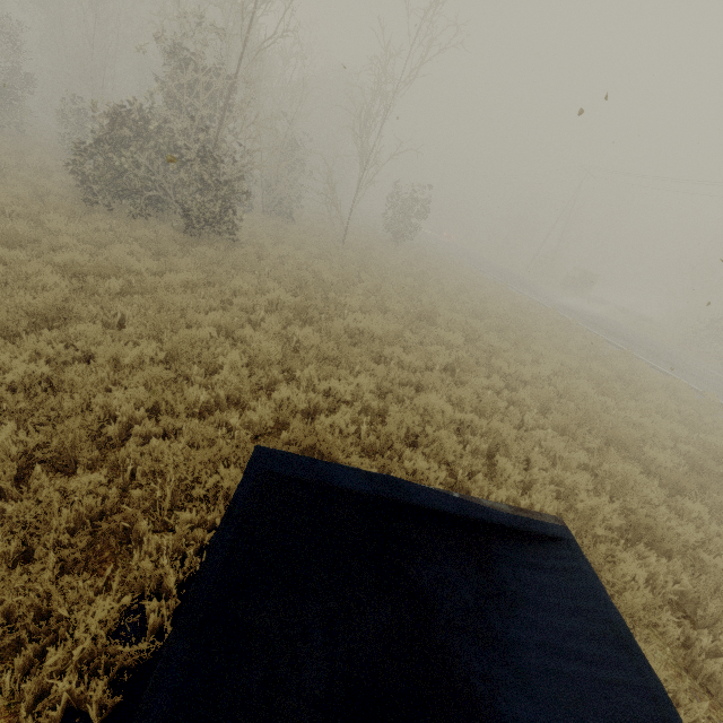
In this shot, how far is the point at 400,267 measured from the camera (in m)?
19.4

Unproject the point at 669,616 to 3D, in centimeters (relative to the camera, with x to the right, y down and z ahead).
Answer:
(387, 320, 455)

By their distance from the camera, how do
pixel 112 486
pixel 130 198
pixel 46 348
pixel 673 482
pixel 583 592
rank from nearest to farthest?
pixel 583 592
pixel 112 486
pixel 46 348
pixel 673 482
pixel 130 198

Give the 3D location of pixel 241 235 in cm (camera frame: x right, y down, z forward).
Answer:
(-483, -506, 1451)

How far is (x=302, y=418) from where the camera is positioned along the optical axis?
230 inches

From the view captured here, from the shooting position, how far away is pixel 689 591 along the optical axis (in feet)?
15.6

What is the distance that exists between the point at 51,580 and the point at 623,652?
162 inches

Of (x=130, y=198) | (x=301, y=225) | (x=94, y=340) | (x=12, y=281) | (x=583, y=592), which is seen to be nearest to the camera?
(x=583, y=592)

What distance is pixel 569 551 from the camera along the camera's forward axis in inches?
117

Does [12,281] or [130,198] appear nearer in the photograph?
[12,281]

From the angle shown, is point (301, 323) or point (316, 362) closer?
point (316, 362)

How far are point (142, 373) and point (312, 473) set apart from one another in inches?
129

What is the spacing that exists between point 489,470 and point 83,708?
18.5 feet

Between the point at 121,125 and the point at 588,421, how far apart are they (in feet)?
52.0

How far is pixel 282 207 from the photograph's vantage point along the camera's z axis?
2264cm

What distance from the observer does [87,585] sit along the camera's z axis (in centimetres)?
294

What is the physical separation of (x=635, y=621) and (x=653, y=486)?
3.60 metres

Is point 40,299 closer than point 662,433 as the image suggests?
Yes

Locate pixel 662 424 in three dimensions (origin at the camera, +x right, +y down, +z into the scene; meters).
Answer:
(7.27, 1.51, 8.73)

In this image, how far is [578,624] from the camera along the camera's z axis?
8.26 feet

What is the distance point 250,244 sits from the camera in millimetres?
13867
